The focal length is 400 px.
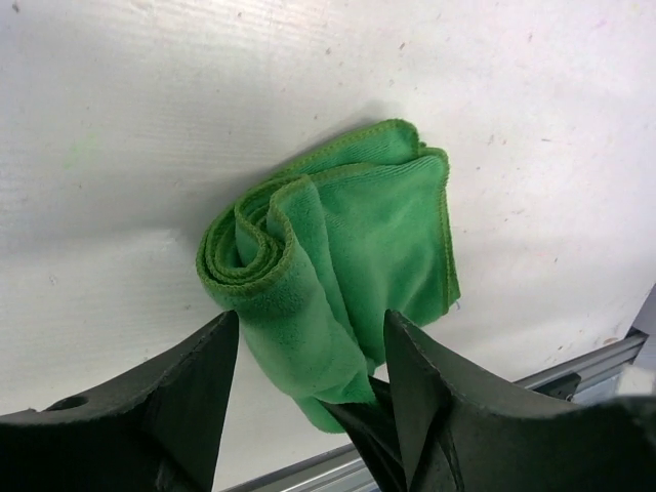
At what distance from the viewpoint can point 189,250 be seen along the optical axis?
19.8 centimetres

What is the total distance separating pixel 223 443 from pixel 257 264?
171mm

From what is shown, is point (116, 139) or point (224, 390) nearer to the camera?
point (224, 390)

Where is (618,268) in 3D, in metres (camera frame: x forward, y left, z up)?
(0.480, -0.345, -0.023)

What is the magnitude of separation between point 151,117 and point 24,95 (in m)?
0.042

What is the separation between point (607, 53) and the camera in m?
0.296

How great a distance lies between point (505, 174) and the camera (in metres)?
0.295

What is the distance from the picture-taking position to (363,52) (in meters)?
0.198

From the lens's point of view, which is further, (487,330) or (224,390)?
(487,330)

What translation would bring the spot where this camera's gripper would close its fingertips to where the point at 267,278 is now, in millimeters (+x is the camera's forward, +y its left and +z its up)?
(6, 18, 13)

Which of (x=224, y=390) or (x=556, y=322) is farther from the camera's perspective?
(x=556, y=322)

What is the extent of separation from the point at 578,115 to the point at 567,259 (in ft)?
0.512

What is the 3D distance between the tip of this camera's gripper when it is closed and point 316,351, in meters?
0.040

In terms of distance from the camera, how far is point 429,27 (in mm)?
211

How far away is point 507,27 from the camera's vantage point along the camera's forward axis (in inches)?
9.34

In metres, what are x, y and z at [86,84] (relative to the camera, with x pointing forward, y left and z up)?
(0.149, 0.093, 0.062)

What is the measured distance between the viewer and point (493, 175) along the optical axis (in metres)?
0.289

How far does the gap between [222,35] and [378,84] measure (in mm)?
84

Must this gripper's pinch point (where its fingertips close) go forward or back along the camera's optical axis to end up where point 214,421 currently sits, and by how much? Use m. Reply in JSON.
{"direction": "back", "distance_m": 0.035}

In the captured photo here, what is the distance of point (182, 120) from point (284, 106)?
47mm

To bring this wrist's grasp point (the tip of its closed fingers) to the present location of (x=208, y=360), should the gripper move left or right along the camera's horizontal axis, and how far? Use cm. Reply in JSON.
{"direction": "left", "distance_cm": 2.6}

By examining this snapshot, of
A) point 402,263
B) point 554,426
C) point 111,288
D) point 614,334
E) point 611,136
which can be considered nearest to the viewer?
point 554,426

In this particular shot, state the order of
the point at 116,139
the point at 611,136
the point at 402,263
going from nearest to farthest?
the point at 116,139, the point at 402,263, the point at 611,136

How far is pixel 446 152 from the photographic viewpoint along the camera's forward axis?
25.4 cm

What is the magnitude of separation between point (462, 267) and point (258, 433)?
0.198 m

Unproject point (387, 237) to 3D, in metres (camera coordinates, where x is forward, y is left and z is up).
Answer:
(0.242, -0.032, 0.007)

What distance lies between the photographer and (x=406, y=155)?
0.229 m
